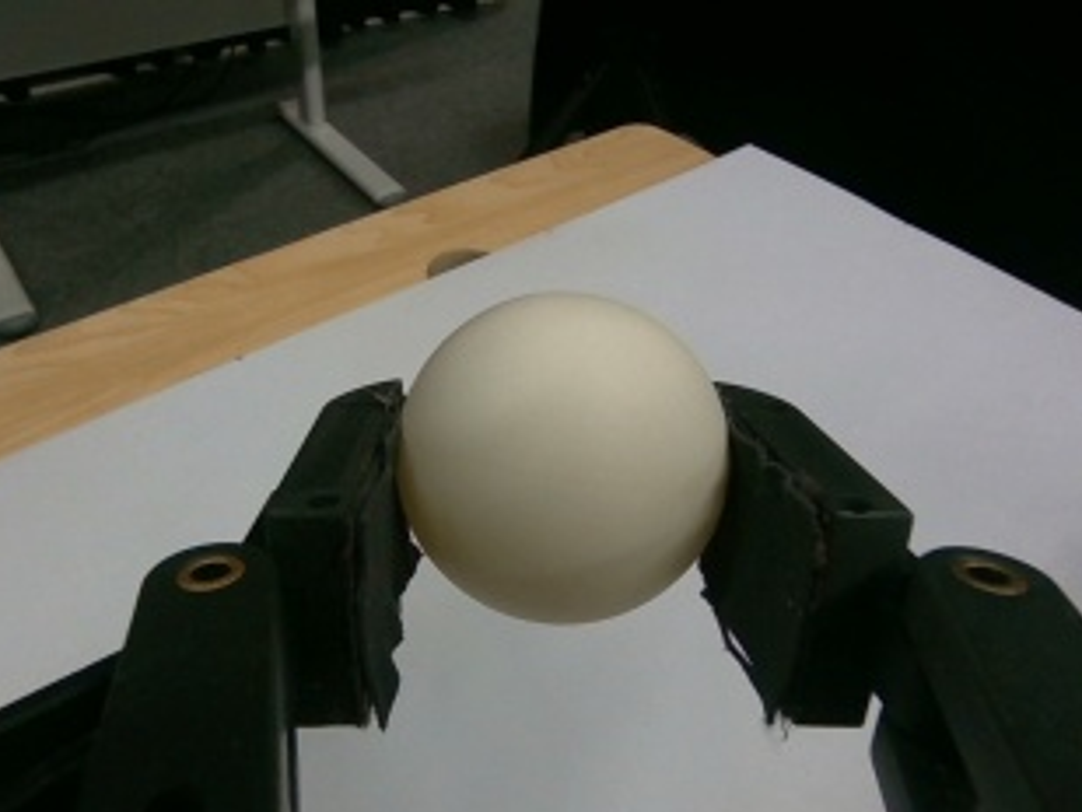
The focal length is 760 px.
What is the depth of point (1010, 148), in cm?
74.0
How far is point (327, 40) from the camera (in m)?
2.115
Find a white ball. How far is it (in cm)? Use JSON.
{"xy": [562, 470], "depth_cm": 8.4}
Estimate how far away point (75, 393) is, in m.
0.368
